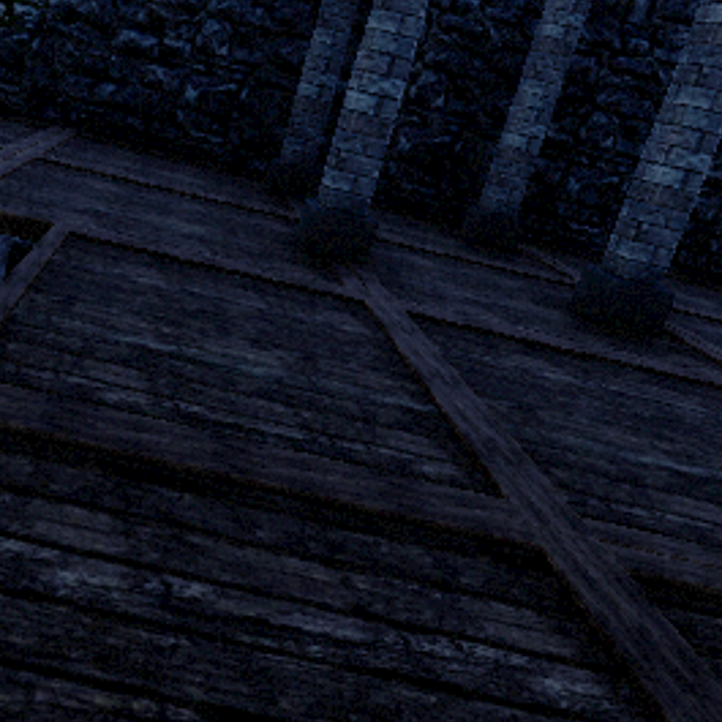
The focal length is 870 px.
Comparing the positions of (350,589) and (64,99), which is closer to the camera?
(350,589)

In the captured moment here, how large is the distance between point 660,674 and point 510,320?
174 inches

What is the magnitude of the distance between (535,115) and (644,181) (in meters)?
3.18

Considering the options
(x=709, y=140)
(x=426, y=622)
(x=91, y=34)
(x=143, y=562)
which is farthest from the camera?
(x=91, y=34)

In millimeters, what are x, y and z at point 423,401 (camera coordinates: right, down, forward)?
(247, 177, 4205)

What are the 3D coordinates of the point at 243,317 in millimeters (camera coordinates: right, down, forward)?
(-655, -242, 4695)

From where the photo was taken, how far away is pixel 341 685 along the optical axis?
6.63ft

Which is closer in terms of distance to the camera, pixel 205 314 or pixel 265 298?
pixel 205 314

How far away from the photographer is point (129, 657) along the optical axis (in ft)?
6.01

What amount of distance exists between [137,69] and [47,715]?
1131 centimetres

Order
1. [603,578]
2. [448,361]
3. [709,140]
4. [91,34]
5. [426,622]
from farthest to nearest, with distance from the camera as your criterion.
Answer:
[91,34] > [709,140] > [448,361] > [603,578] > [426,622]

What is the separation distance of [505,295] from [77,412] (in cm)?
541

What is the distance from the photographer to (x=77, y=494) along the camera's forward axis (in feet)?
7.80

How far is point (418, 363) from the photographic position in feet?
15.4

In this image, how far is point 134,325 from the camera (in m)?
3.97

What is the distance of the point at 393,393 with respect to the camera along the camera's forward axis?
13.7ft

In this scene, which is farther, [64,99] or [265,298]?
[64,99]

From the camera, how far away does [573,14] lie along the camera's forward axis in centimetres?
1011

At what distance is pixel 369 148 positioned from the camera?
6.87m

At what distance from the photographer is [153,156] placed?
35.2 feet

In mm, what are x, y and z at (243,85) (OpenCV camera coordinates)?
(-1634, -3779, 11681)

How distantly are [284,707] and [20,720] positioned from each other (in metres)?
0.56

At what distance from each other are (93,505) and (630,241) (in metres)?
6.05
